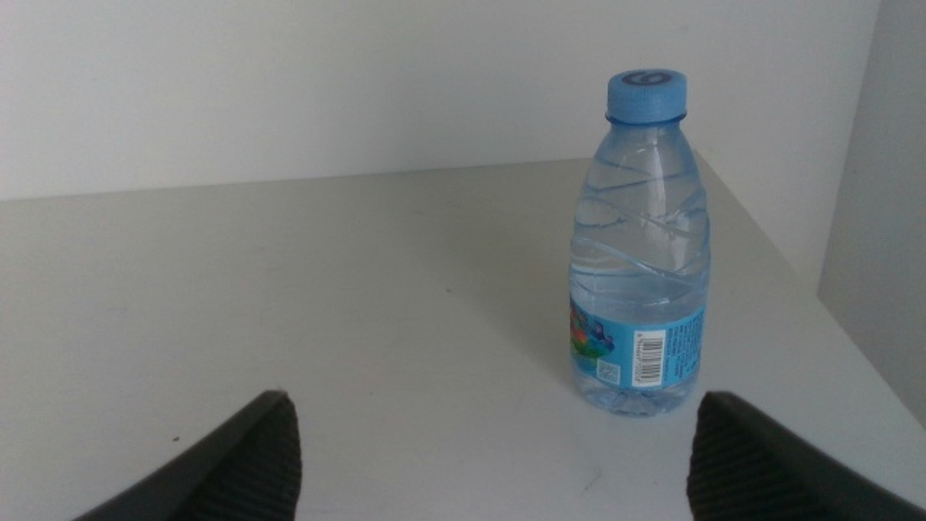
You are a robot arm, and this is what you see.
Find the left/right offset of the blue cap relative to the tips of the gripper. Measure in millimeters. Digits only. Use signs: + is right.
67
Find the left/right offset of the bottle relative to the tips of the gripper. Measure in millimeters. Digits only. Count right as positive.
72
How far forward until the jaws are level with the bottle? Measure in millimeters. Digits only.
178
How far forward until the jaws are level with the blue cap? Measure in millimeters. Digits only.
169
